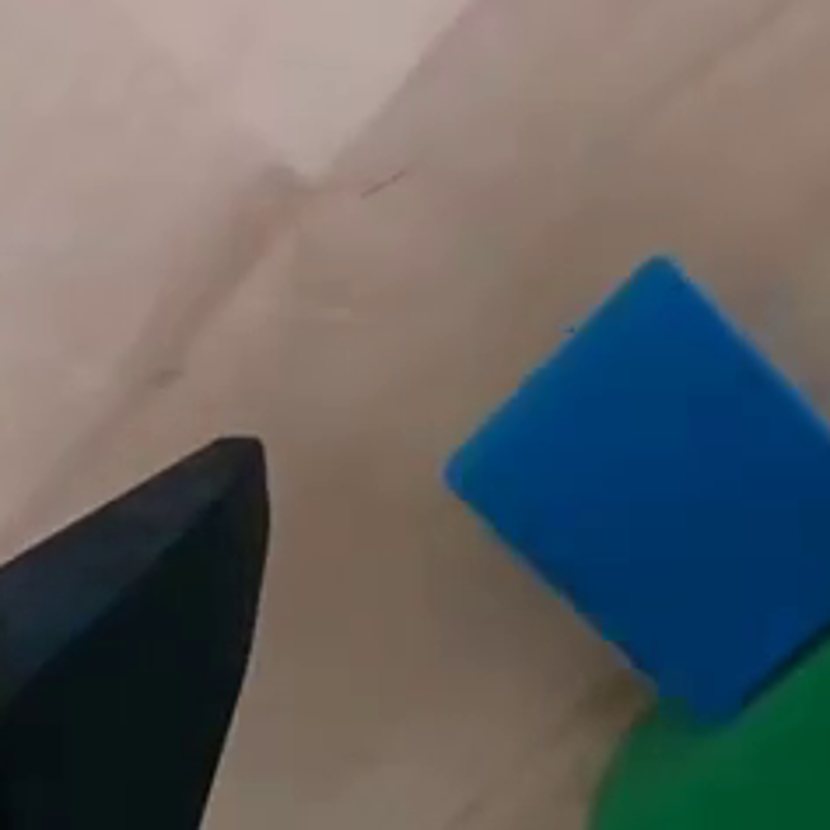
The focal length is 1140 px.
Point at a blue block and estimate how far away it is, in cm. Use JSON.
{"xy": [660, 471], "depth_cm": 11.1}
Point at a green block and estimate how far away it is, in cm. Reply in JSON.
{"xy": [824, 814], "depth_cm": 11.0}
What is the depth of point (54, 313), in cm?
13.2
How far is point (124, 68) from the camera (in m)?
0.130
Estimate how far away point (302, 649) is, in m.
0.133
